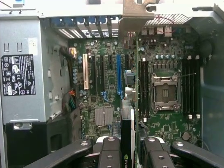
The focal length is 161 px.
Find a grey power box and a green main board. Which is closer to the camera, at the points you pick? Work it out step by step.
Grey power box: pixel (21, 80), depth ~ 25.0 cm
Green main board: pixel (170, 128), depth ~ 41.2 cm
Depths: 25.0 < 41.2
Answer: grey power box
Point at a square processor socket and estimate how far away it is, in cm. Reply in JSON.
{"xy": [165, 93], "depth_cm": 40.6}
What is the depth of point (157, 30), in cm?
37.2
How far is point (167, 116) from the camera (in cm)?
41.1
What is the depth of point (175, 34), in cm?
40.0
